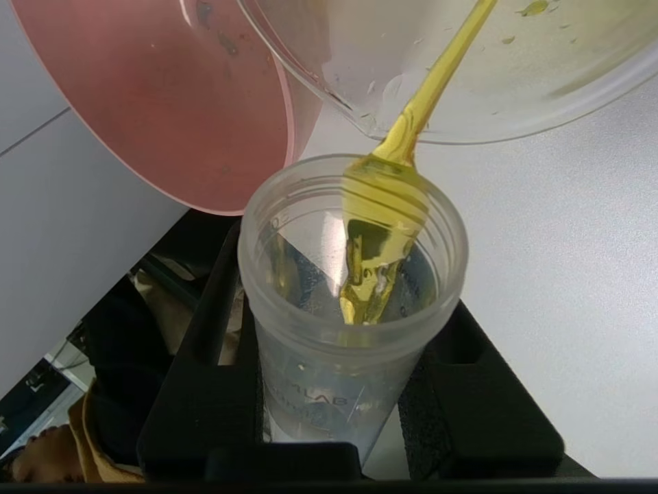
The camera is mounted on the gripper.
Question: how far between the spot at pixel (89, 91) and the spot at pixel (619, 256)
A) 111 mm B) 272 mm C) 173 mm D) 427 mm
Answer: B)

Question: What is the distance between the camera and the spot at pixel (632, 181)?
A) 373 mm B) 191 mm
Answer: B)

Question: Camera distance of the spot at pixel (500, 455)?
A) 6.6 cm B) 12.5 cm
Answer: A)

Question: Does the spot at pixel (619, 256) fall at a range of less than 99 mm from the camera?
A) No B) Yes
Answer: A)

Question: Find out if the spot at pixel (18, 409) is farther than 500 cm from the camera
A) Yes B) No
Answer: B)

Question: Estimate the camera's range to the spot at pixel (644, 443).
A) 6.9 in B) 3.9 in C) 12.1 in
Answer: C)

